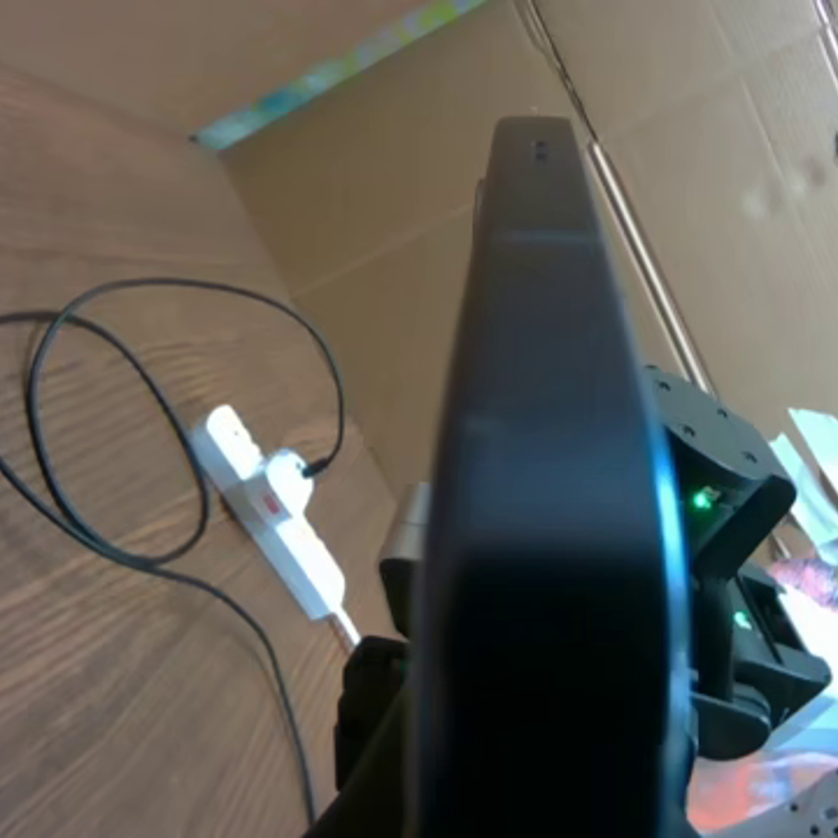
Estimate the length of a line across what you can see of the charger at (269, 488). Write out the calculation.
Physical span ≈ 20.5 cm
Opposite edges: (212, 410), (343, 589)
Span in pixels = √((343 − 212)² + (589 − 410)²) = 222 px
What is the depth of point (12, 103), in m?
0.601
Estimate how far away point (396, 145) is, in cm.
98.4
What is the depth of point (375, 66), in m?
0.970
